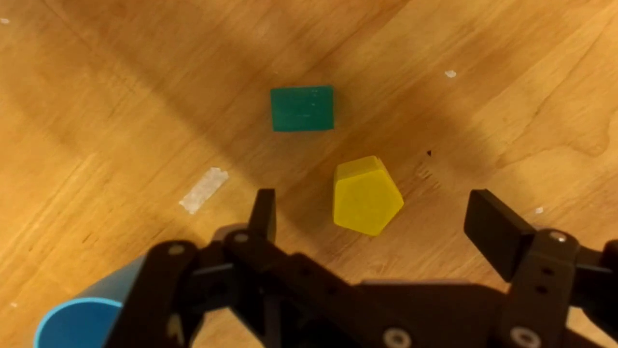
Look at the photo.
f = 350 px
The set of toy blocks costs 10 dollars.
### Judging by depth only, is the point at x=285, y=58 nearer to the viewer than the point at x=279, y=268? Yes or no?
No

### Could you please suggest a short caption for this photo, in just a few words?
Two blocks near a robot gripper

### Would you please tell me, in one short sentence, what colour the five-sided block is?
The five-sided block is yellow.

### From the camera, how far is the pentagonal yellow block at x=368, y=201? Answer in a sentence.
In camera coordinates, the pentagonal yellow block at x=368, y=201 has a depth of 19.4 cm.

### Which is nearer in depth, the dark green block at x=302, y=109 or the point at x=137, y=186? Answer in a sentence.
In the comparison between the dark green block at x=302, y=109 and the point at x=137, y=186, the closer to the camera is the dark green block at x=302, y=109.

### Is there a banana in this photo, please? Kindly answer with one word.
No

### Estimate how far from the lens the point at x=424, y=98 is. Answer in a sentence.
Looking through the camera, the point at x=424, y=98 is about 21.9 cm away.

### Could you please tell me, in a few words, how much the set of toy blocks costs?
10 dollars

